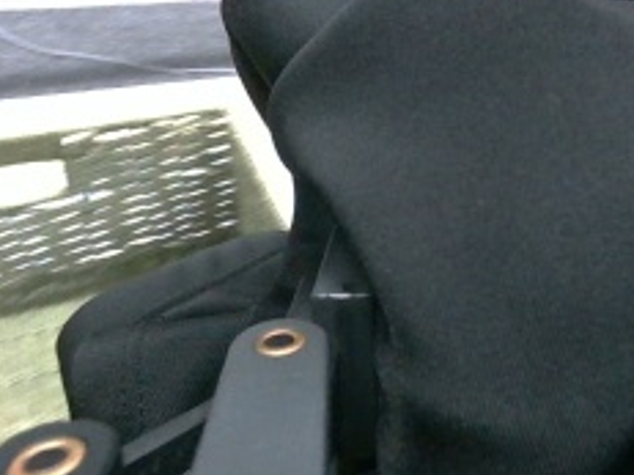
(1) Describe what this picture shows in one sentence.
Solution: A close-up of smooth black fabric-like material and dark gripper parts with copper-coloured rings, with a woven-looking basket with a handle opening behind them.
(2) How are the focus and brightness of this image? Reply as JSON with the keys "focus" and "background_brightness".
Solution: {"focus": "soft and slightly blurry", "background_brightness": "bright, with some washed-out areas"}
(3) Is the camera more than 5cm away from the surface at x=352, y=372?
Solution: Yes
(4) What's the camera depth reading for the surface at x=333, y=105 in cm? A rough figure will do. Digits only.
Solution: 8
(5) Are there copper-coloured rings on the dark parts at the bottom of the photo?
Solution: Yes, the dark parts at the bottom have copper-coloured rings.
